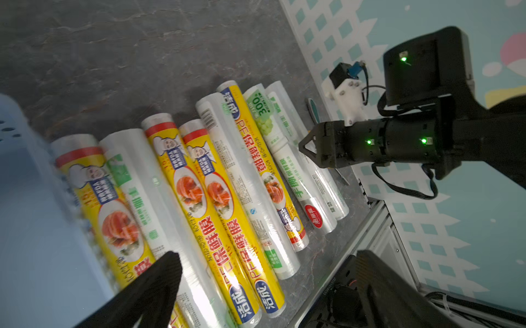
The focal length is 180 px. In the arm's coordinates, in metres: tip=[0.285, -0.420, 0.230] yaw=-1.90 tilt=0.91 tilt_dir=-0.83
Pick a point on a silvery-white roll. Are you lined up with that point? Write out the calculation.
Silvery-white roll: at (132, 161)
Going straight down, the gripper lands at: (192, 236)
Error right in the image ≈ -0.079 m
Error up in the image ≈ 0.083 m
Image right, in the arm's axes = (cos(yaw), sin(yaw)) = (cos(-1.90), sin(-1.90)) = (-0.323, -0.946)
Image up, in the arm's axes = (-sin(yaw), cos(yaw)) = (0.946, -0.323)
Move = error right × image right + error up × image up = -0.079 × (-0.323, -0.946) + 0.083 × (0.946, -0.323) = (0.104, 0.048) m
Goal = tip + move = (0.285, -0.420) + (0.104, 0.048) = (0.389, -0.372) m
Distance to move = √(0.104² + 0.048²) = 0.115 m
Lined up (within 0.02 m)? 0.115 ≥ 0.02, so no
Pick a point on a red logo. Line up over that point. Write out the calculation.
Red logo: at (313, 214)
Going straight down, the gripper lands at: (192, 236)
Error right in the image ≈ 0.225 m
Error up in the image ≈ 0.029 m
Image right, in the arm's axes = (cos(yaw), sin(yaw)) = (cos(-1.90), sin(-1.90)) = (-0.323, -0.946)
Image up, in the arm's axes = (-sin(yaw), cos(yaw)) = (0.946, -0.323)
Move = error right × image right + error up × image up = 0.225 × (-0.323, -0.946) + 0.029 × (0.946, -0.323) = (-0.045, -0.222) m
Goal = tip + move = (0.285, -0.420) + (-0.045, -0.222) = (0.240, -0.642) m
Distance to move = √((-0.045)² + (-0.222)²) = 0.227 m
Already lined up (within 0.02 m)? 0.227 ≥ 0.02, so no
